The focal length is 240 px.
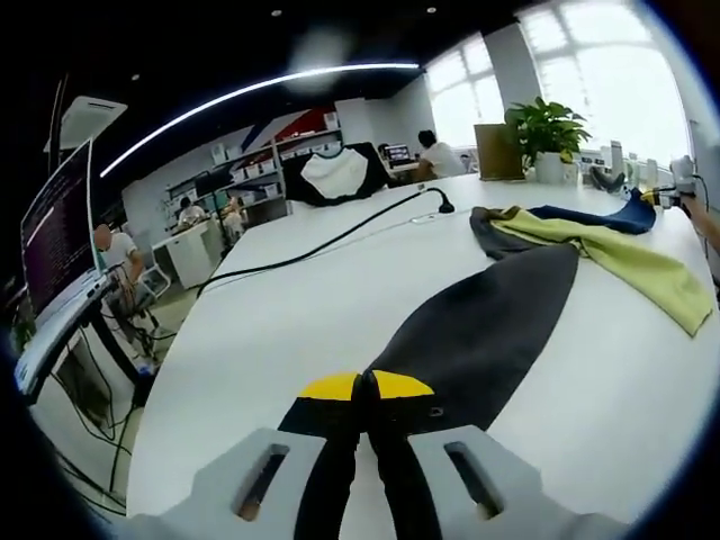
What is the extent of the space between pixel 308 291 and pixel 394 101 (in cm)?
577.6

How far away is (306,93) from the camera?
3.769m

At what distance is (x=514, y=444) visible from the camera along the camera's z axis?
0.081 meters

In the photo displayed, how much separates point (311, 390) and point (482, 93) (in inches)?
146.37

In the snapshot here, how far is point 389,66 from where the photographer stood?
2.854 m

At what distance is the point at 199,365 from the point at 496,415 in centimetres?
26.3

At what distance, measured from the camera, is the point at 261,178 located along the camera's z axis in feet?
14.108

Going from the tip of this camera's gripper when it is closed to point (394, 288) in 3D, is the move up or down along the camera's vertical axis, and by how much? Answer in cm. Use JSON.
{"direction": "up", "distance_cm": 2.7}

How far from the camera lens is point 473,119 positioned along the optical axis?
2.782m

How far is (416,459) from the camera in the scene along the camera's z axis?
0.047 m

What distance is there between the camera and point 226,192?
3134 mm

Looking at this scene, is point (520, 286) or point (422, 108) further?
point (422, 108)

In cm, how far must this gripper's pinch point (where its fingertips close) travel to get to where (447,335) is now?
5.8

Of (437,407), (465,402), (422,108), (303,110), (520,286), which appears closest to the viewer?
(437,407)

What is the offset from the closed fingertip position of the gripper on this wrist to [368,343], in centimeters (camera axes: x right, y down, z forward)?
(0.3, 1.2, 6.2)

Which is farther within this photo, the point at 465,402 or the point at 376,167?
the point at 376,167

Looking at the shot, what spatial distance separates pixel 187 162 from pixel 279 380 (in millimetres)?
5823

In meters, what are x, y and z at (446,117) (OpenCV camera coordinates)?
(1.322, -2.551, 3.297)

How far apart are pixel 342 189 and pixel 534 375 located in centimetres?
99.3

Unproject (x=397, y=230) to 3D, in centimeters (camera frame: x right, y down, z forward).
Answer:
(5.6, -7.1, 44.8)

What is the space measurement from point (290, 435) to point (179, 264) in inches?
134.69

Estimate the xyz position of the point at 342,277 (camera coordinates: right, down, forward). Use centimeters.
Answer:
(-3.4, 1.3, 30.9)

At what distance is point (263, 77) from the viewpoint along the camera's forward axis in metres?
2.431

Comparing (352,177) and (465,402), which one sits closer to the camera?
(465,402)

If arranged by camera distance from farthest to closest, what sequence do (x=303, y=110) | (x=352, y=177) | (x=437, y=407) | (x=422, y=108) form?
(x=303, y=110), (x=422, y=108), (x=352, y=177), (x=437, y=407)

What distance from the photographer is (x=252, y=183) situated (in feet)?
14.072

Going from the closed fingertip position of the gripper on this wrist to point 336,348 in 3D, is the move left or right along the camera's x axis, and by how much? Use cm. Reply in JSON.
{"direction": "left", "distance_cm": 2.4}
